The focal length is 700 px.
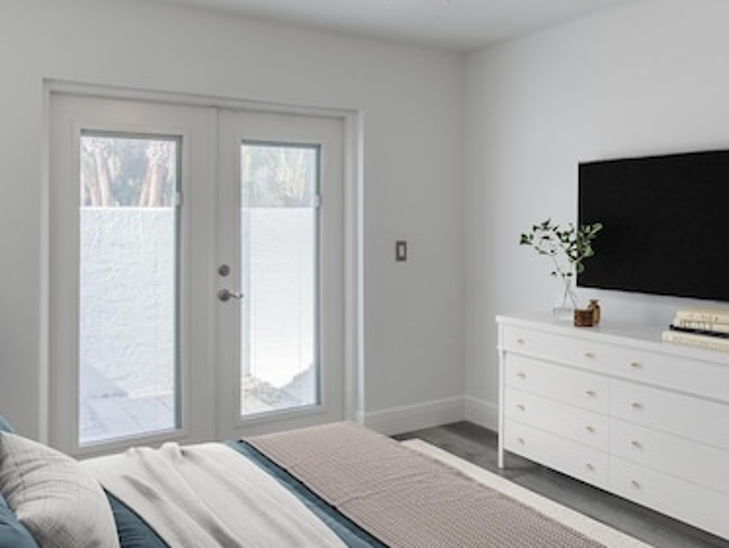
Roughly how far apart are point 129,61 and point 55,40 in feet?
1.16

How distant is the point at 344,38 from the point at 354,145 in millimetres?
635

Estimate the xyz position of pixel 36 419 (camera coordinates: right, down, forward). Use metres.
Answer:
(-1.54, 0.68, 3.22)

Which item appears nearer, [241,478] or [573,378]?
[241,478]

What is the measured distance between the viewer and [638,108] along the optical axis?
141 inches

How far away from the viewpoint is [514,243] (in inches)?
169

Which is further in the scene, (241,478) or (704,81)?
(704,81)

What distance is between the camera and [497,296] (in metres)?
4.42

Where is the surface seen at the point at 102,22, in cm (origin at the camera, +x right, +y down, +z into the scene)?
(-128, -123, 330)

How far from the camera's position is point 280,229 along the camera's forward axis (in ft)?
13.3

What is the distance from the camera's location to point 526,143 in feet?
13.7

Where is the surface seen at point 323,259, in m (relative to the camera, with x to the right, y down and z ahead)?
(-0.25, -0.09, 4.23)

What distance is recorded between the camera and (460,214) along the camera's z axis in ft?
15.2

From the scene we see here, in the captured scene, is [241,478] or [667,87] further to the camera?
[667,87]

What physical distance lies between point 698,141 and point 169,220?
2.64 metres

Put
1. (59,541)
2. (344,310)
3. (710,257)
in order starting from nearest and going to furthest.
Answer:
(59,541)
(710,257)
(344,310)

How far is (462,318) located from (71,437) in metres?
2.51

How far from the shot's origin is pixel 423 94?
14.5 feet

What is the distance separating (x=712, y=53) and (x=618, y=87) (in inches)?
19.7

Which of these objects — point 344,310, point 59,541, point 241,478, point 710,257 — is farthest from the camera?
point 344,310

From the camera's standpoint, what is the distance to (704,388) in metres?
2.84

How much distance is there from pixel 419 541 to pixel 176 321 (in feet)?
7.71

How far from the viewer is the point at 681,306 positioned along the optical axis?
134 inches
